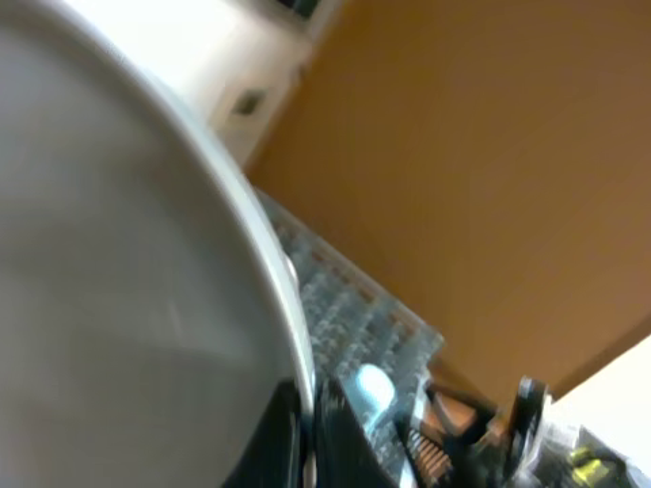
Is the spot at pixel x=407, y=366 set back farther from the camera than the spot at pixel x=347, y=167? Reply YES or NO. NO.
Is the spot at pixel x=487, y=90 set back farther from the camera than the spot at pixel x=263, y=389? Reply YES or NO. YES.
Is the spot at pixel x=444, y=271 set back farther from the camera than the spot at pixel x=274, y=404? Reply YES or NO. YES.
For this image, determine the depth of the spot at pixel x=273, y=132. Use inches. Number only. 41.7
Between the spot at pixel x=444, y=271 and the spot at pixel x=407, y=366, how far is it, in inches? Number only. 10.8
